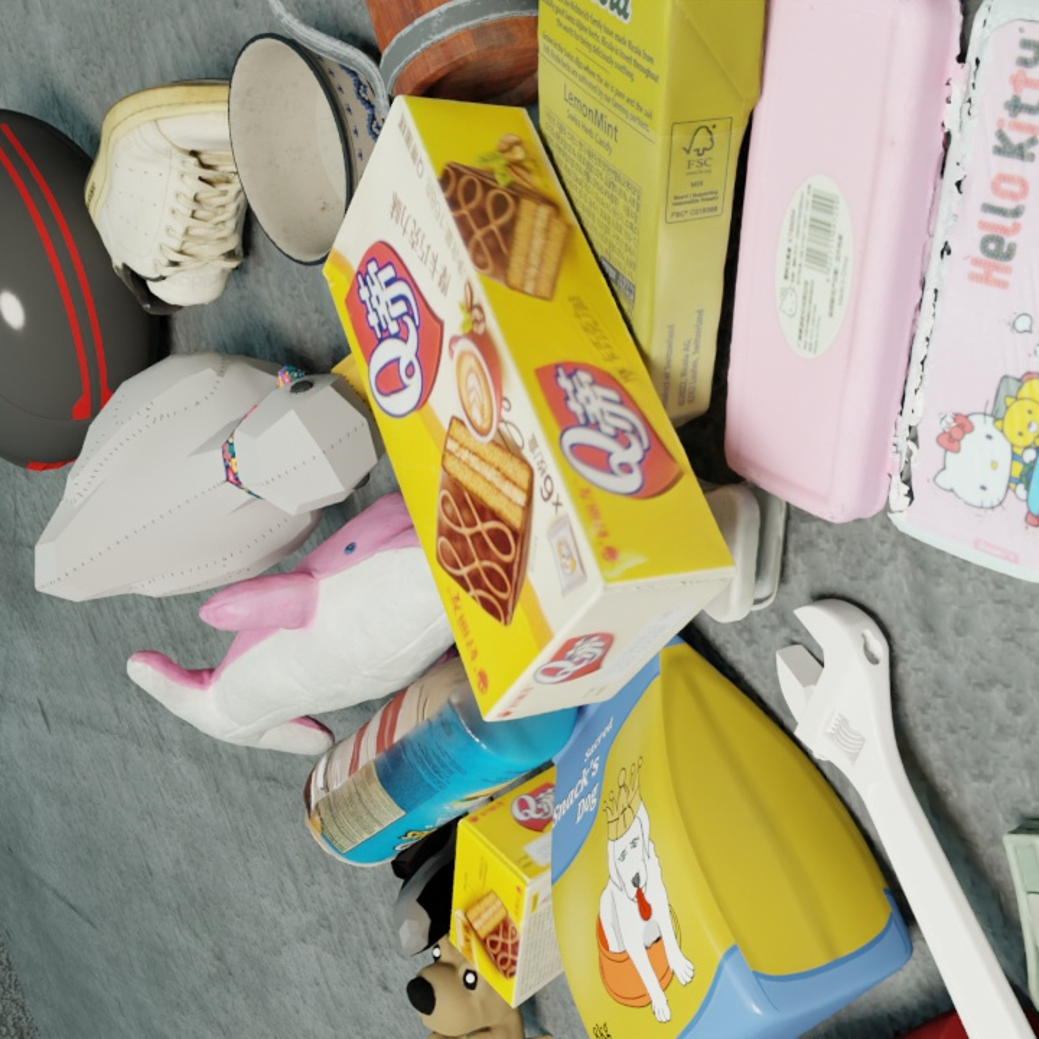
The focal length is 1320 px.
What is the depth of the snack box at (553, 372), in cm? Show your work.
Edge pixels: (400, 97), (625, 684)
Actual size across the line of sight ≈ 25.3 cm
Apparent size = √((625 − 400)² + (684 − 97)²) = 629 px
Depth = focal length × actual size / apparent size = 1320 × 25.3 / 629 = 53.1 cm
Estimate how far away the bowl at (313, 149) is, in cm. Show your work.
Edge pixels: (304, 46), (304, 265)
Actual size across the line of sight ≈ 11.5 cm
Apparent size = 265 − 46 = 219 px
Depth = focal length × actual size / apparent size = 1320 × 11.5 / 219 = 69.3 cm
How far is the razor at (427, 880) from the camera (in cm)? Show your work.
Edge pixels: (427, 835), (418, 954)
Actual size across the line of sight ≈ 7.3 cm
Apparent size = √((427 − 418)² + (954 − 835)²) = 119 px
Depth = focal length × actual size / apparent size = 1320 × 7.3 / 119 = 81.0 cm
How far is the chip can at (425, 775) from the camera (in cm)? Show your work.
Edge pixels: (340, 860), (576, 708)
Actual size across the line of sight ≈ 16.0 cm
Apparent size = √((576 − 340)² + (860 − 708)²) = 281 px
Depth = focal length × actual size / apparent size = 1320 × 16.0 / 281 = 75.2 cm
